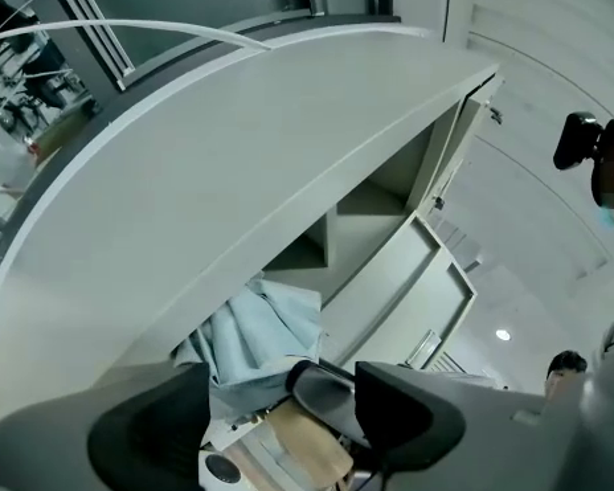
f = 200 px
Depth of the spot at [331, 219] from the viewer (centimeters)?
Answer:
27.0 cm
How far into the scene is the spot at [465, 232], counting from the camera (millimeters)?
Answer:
1563 mm
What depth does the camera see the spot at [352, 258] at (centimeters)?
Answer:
39.1 cm
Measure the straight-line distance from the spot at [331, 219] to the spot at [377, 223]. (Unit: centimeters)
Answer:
19.6 cm
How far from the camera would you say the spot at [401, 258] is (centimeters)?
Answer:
39.1 cm
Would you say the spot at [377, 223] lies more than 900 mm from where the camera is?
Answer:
no
